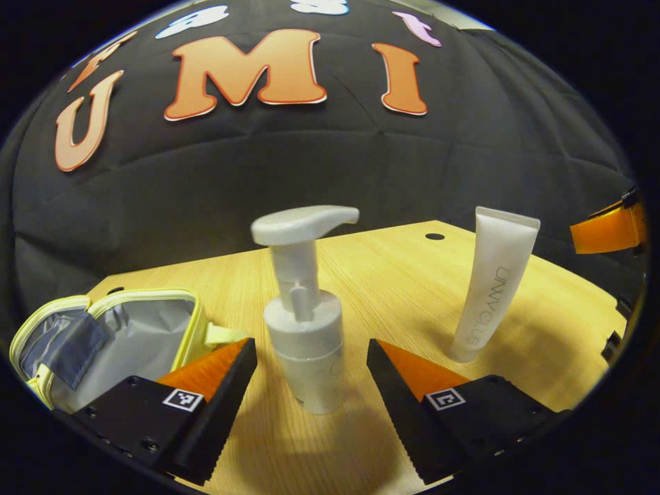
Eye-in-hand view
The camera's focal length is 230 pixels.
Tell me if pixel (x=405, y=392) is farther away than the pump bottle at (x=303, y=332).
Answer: no
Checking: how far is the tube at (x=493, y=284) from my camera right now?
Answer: 14.7 centimetres
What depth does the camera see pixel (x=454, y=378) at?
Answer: 8.3 centimetres
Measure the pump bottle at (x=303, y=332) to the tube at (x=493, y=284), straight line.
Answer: 15.6 centimetres
